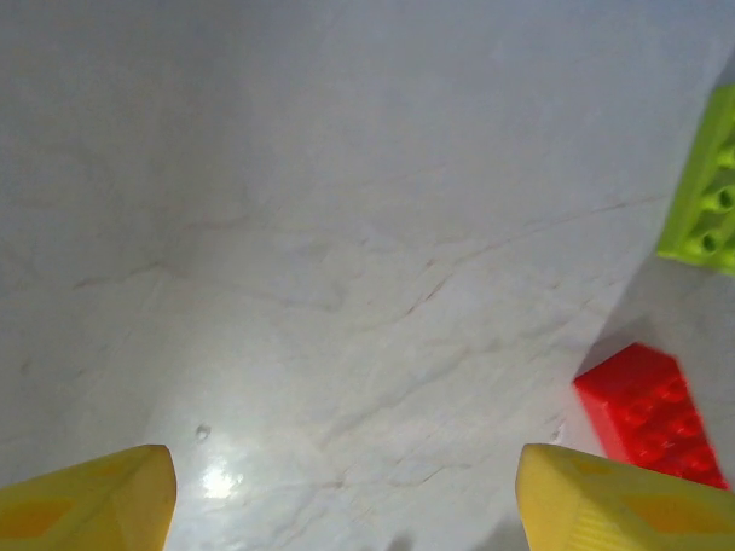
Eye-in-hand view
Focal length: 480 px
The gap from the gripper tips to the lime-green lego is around 6.2 inches.
